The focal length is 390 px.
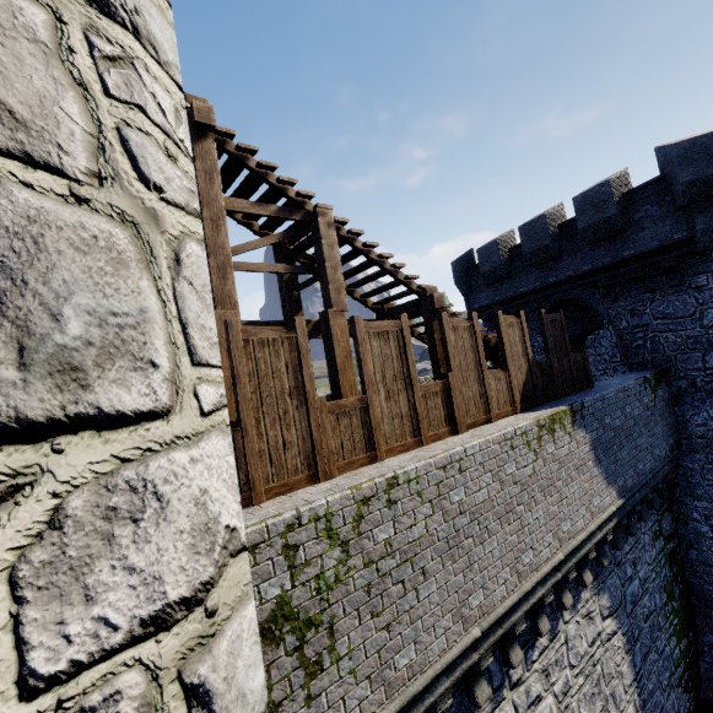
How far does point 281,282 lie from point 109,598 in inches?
280

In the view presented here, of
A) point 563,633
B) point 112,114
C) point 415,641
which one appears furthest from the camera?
point 563,633

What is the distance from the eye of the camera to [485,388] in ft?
25.6

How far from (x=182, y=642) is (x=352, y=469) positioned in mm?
4357

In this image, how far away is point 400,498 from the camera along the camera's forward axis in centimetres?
516

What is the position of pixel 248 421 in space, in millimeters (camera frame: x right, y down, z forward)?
(-1287, 768, 4609)

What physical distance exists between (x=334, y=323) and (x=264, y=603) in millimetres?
4112

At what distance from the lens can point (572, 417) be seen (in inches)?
338

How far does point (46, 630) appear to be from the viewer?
3.23 ft

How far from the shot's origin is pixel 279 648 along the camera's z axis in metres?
3.86

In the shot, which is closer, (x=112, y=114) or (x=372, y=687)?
(x=112, y=114)

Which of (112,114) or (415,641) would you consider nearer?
(112,114)

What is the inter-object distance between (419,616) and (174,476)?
16.2 feet

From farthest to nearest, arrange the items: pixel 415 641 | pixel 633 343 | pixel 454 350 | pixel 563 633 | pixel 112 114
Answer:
pixel 633 343
pixel 563 633
pixel 454 350
pixel 415 641
pixel 112 114

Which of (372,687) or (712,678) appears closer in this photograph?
(372,687)

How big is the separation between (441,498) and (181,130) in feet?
17.5

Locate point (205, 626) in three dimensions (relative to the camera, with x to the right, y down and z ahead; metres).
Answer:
(-0.52, 0.92, 1.32)

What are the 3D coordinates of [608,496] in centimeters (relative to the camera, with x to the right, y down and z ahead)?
(565, 315, 911)

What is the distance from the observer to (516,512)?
675 cm

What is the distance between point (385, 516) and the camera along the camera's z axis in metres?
4.96

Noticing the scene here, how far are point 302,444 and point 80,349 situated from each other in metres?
4.09

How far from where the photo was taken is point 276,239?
6.42 m

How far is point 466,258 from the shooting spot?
2052 cm
